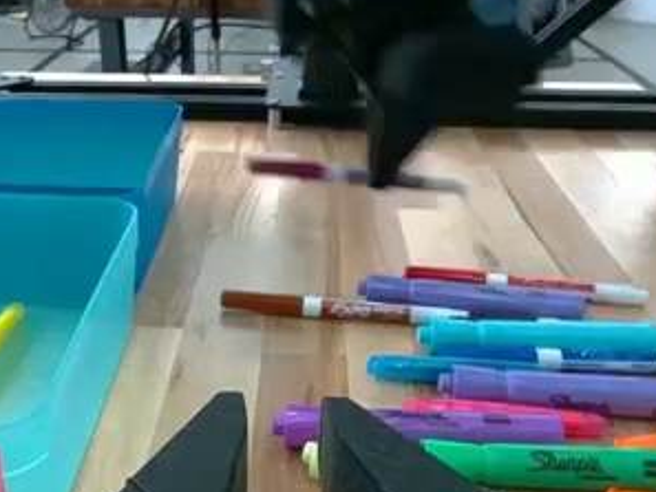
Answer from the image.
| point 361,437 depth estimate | 89mm |
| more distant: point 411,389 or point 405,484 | point 411,389 |
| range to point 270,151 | 652mm |
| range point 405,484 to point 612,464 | 248mm |
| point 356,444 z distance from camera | 88mm |
